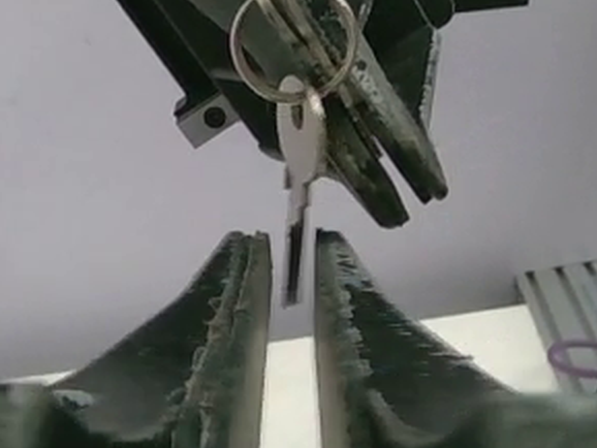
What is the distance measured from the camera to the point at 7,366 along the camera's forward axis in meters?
0.914

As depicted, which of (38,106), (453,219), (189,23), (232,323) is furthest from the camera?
(453,219)

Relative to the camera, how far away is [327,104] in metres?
0.138

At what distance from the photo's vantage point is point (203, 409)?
0.238ft

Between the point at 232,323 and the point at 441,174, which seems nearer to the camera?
the point at 232,323

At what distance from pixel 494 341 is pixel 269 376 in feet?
2.347

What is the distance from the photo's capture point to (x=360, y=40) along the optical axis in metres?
0.141

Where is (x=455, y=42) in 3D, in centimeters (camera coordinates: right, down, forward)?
(13.9, -16.2, 71.2)

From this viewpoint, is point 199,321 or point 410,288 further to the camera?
point 410,288

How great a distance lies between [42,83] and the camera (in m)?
0.733

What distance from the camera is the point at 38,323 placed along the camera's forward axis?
88.2 centimetres

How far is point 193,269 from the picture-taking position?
0.843m

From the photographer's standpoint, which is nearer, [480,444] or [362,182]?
[480,444]

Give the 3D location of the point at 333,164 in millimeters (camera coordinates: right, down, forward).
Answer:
(6, -11, 141)

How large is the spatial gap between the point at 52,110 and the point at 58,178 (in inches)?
2.86

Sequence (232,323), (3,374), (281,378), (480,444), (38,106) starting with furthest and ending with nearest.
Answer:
(3,374) → (38,106) → (281,378) → (232,323) → (480,444)

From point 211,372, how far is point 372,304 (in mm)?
30

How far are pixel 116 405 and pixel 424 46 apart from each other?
0.168m

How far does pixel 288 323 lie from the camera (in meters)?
0.117

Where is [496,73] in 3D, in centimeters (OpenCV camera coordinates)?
(18.0, -13.7, 72.8)

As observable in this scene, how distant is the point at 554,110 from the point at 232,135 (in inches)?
11.87

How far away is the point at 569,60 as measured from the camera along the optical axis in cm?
72.2
